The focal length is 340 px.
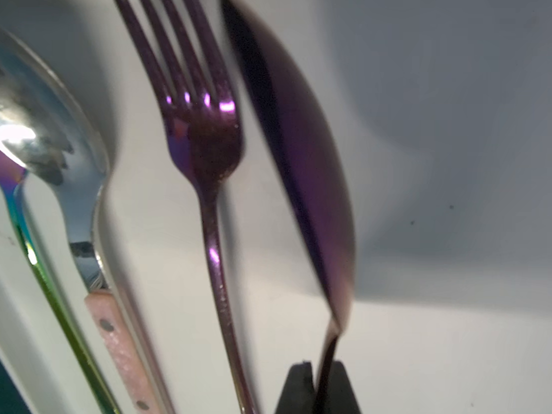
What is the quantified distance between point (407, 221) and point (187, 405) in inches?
5.14

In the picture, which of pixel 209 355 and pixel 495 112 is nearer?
pixel 495 112

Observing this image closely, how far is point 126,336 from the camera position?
14.0cm

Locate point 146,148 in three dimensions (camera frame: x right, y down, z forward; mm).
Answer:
(-40, -17, 111)

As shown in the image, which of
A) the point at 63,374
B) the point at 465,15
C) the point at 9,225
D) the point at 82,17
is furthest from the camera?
the point at 63,374

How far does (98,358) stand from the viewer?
0.537 ft

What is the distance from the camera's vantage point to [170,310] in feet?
0.453

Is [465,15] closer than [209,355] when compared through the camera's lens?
Yes

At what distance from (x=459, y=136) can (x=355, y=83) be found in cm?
3.0

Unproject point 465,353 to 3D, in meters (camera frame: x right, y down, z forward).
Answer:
(0.065, 0.046, 0.109)

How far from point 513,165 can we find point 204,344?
0.409 feet

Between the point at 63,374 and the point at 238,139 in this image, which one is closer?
the point at 238,139

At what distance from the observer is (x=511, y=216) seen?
8.8 centimetres

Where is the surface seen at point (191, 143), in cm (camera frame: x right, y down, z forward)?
(-2.4, -1.7, 10.0)

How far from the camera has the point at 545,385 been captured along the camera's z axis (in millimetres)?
106

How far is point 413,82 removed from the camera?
0.082 m

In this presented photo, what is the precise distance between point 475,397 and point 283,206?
9.5 centimetres

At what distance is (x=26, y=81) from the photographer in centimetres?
9.2

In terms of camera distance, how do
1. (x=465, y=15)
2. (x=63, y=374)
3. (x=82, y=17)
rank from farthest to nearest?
(x=63, y=374) > (x=82, y=17) > (x=465, y=15)

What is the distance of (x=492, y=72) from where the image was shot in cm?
7.7

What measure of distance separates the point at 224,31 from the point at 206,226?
0.178 feet

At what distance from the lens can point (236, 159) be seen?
0.332ft

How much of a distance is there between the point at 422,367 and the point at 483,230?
0.053 meters
